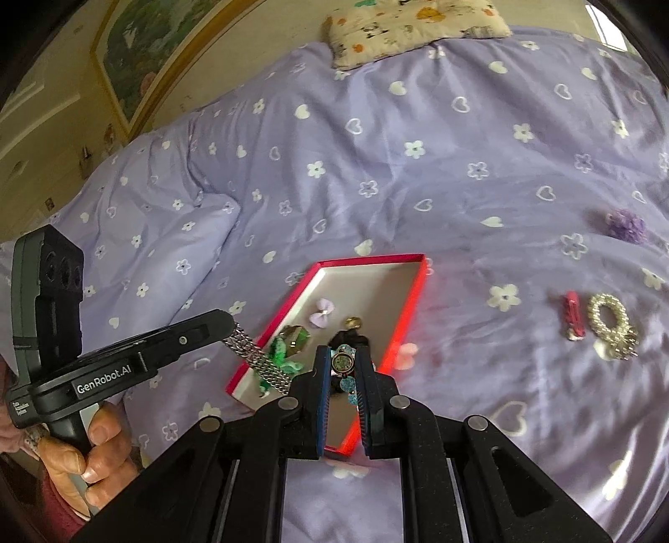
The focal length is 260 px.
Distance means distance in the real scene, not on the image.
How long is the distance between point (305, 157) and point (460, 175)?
0.36m

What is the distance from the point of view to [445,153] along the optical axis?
453 mm

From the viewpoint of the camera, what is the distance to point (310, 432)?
69 millimetres

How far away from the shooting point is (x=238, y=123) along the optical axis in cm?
58.6

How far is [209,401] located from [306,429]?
35.5 cm

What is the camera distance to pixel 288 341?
364 millimetres

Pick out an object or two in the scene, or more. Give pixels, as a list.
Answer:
- red hair clip (572,313)
- silver chain bracelet (256,361)
- pearl bracelet (608,319)
- beaded watch bracelet (343,361)

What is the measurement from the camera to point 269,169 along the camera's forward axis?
0.64 metres

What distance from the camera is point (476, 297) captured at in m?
0.29

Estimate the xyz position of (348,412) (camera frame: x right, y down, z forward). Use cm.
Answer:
(0.9, 13.6, 25.3)

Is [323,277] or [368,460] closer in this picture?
[368,460]

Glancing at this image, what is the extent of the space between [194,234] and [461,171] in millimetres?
722

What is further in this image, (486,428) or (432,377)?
(432,377)

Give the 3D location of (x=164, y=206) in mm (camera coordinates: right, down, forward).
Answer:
(-653, -298, 760)

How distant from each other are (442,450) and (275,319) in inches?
14.79

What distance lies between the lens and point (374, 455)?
6.7 cm

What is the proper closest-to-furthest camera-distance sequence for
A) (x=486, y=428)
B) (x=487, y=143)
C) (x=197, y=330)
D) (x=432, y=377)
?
(x=486, y=428)
(x=197, y=330)
(x=432, y=377)
(x=487, y=143)

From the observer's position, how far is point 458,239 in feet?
1.21
